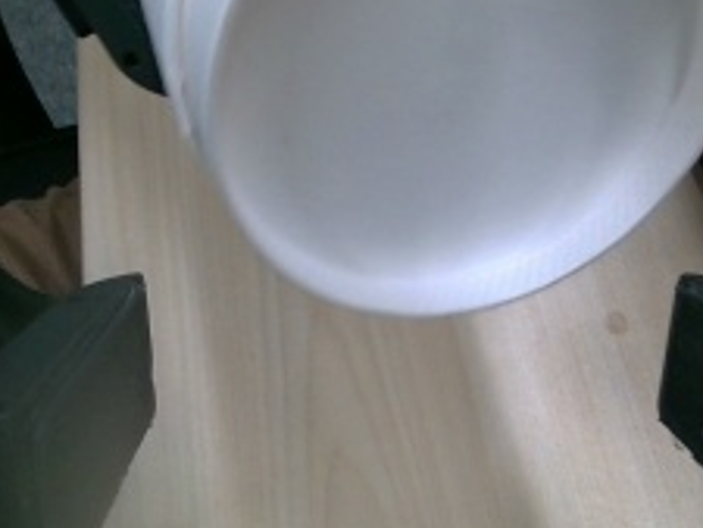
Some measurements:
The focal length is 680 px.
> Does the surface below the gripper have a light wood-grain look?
Yes, it has a pale wood-grain look.
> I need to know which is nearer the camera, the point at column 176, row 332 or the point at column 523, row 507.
The point at column 523, row 507.
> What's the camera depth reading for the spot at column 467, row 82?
7.2 centimeters.
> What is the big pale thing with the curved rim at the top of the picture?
It looks like a round white dish or container, seen only in part.
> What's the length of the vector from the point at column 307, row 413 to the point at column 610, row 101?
13.2 centimeters.
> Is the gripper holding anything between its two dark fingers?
Nothing that can be seen.
